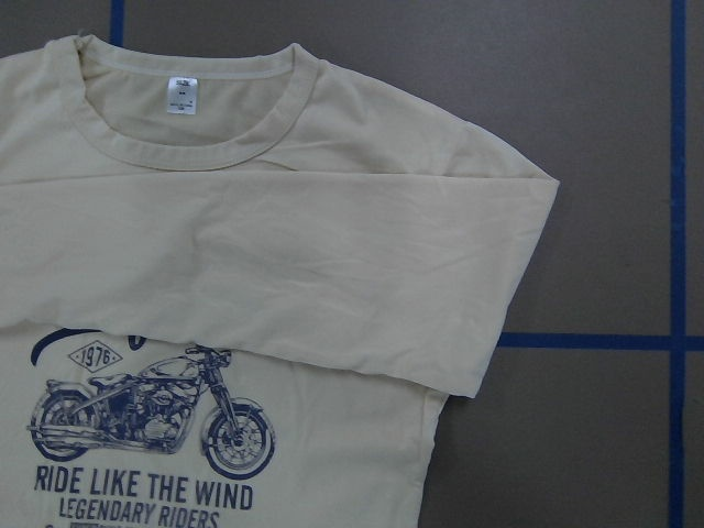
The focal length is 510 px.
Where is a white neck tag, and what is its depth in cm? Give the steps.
Pixel: (182, 94)
Edge pixels: (181, 114), (183, 77)
Size in pixels = sqrt((183 - 181)^2 + (114 - 77)^2) = 37 px
Real size ≈ 2.6 cm
Distance = focal length * real size / size in pixels = 510 * 2.6 / 37 = 35.8 cm
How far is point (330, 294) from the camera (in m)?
0.348
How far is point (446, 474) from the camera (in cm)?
34.3
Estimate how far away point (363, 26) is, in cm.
36.2
